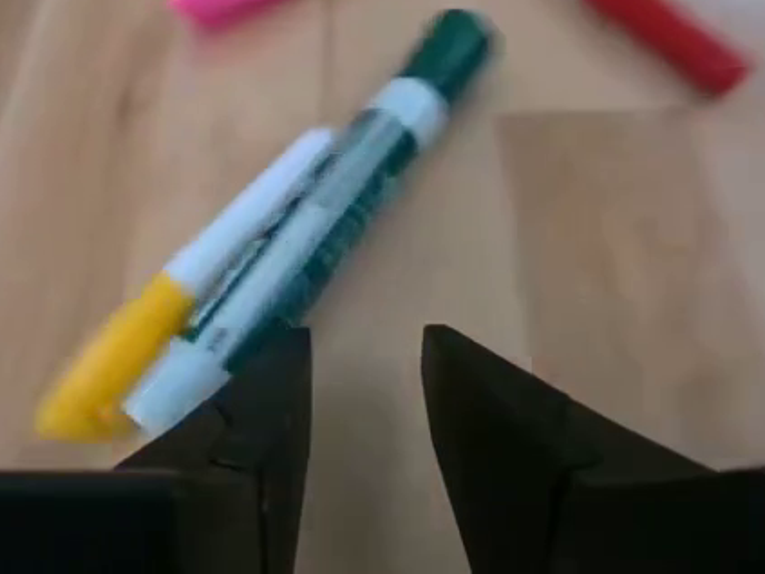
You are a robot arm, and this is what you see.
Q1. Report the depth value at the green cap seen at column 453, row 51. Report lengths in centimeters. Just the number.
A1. 13.8

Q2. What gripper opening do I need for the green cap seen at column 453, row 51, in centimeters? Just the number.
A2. 1.5

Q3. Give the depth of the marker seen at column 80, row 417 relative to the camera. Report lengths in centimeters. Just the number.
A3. 10.8

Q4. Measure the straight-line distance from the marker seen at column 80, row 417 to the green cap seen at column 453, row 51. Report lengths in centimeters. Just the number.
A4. 11.3

